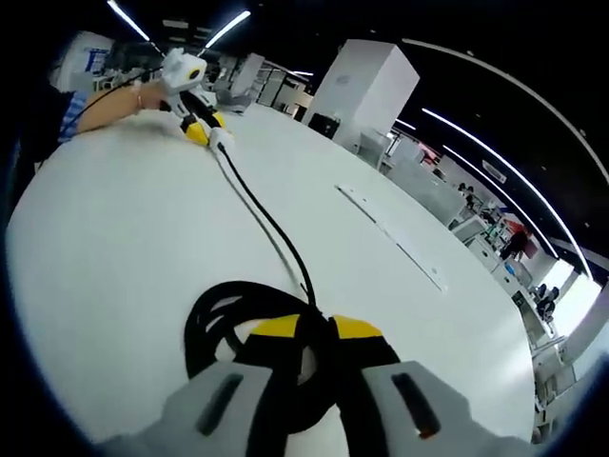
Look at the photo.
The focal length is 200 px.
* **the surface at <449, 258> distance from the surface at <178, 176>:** 57.6 cm
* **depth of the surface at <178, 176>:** 19.6 cm
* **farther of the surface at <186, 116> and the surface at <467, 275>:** The surface at <467, 275>
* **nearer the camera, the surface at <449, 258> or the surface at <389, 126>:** The surface at <449, 258>
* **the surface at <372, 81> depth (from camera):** 225.0 cm
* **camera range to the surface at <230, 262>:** 14.7 cm
